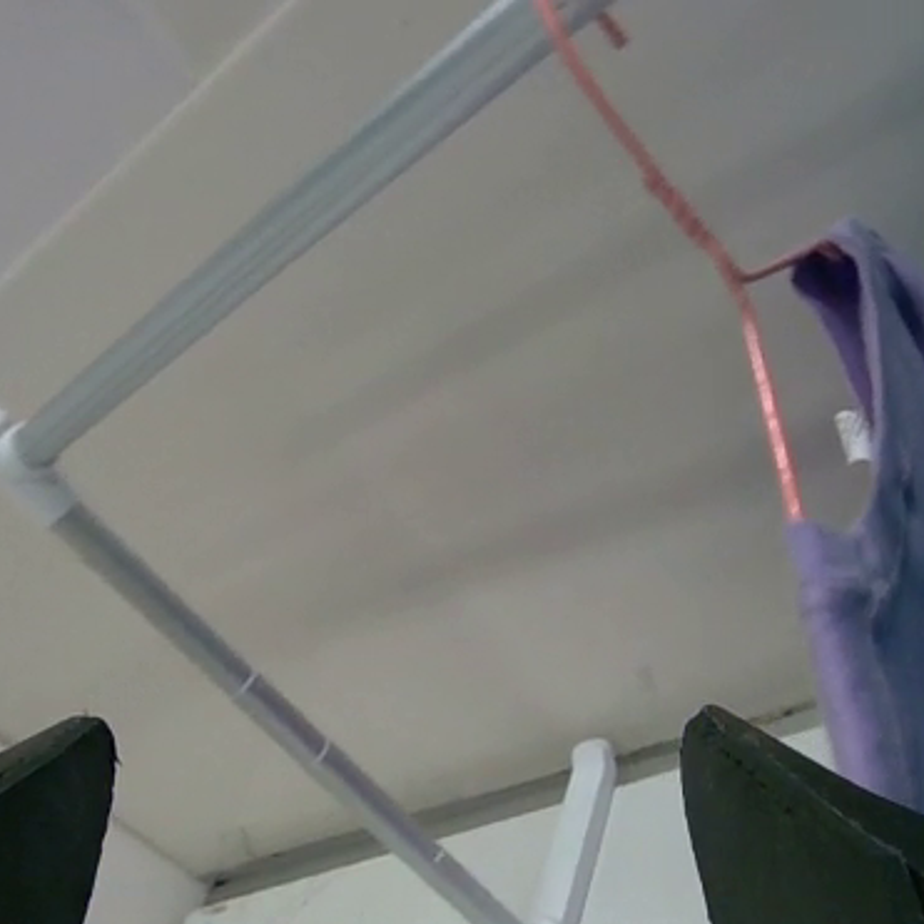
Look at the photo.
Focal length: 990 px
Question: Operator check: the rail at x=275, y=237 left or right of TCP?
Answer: left

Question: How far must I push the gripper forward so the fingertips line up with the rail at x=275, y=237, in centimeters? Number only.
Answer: 23.5

